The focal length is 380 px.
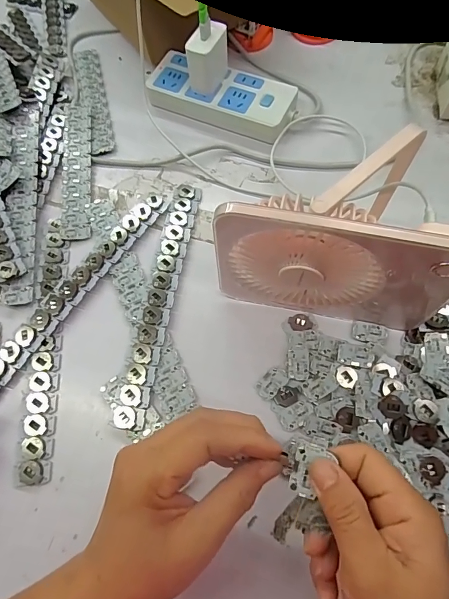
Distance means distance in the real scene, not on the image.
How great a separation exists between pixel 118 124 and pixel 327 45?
0.290m

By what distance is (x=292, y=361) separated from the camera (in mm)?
328

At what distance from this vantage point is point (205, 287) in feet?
1.227

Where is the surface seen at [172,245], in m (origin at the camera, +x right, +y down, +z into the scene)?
(-0.052, -0.053, 0.380)

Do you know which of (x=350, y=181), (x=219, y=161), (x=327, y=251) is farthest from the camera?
(x=219, y=161)

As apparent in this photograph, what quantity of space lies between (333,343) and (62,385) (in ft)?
0.793

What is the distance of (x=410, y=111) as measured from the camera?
450 mm

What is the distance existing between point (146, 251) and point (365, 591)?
0.311m

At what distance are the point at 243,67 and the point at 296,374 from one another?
386mm

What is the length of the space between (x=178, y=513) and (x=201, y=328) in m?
0.174

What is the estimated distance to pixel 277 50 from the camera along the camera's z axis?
49.5 cm

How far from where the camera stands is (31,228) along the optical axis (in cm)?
39.3

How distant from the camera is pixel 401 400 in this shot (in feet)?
0.988

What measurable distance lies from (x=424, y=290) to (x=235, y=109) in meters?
0.276

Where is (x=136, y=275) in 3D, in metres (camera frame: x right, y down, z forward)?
(-0.086, -0.023, 0.374)

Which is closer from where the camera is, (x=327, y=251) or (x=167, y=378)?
(x=327, y=251)

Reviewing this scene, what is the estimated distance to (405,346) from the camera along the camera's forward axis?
336 millimetres

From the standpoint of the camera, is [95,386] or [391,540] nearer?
[391,540]

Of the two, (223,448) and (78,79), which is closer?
(223,448)

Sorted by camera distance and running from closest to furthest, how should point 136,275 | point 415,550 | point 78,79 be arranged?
1. point 415,550
2. point 136,275
3. point 78,79

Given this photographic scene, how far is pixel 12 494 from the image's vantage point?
0.997 ft

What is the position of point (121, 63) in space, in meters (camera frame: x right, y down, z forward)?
(-0.134, -0.307, 0.499)

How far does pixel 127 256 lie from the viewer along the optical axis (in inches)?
15.02
